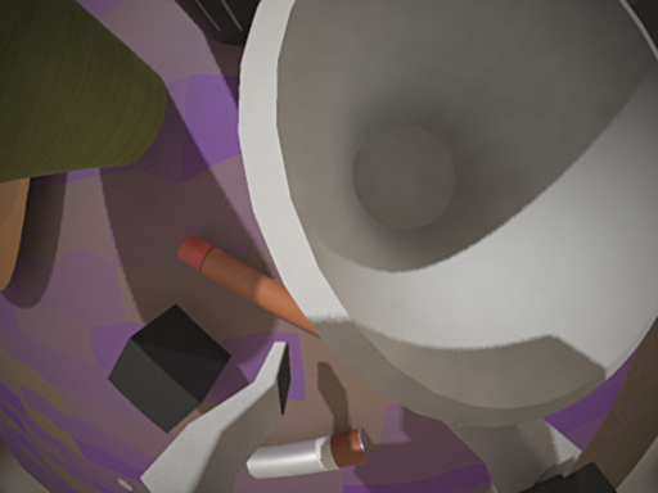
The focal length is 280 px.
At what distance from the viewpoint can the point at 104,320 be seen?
12.8 centimetres

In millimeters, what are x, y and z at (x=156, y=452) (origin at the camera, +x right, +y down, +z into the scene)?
(-140, 167, 150)

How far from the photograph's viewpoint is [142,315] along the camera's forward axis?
0.412ft

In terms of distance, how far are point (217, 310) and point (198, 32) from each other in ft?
0.456

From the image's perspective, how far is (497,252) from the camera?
6.5cm

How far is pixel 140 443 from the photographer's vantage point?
0.149 m

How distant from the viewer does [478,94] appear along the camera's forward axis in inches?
2.48

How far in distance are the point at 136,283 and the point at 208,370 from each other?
62 millimetres

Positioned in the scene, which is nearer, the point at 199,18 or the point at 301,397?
the point at 199,18

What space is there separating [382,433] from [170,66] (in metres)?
0.229

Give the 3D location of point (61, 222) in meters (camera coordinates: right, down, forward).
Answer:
(-0.171, -0.015, 0.118)

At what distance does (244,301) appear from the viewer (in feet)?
0.398

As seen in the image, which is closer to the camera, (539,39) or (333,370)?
(539,39)

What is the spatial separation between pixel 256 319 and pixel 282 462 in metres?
0.086

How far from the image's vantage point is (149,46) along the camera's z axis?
0.325 feet

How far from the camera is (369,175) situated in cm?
10.6

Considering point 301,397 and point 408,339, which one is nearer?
point 408,339
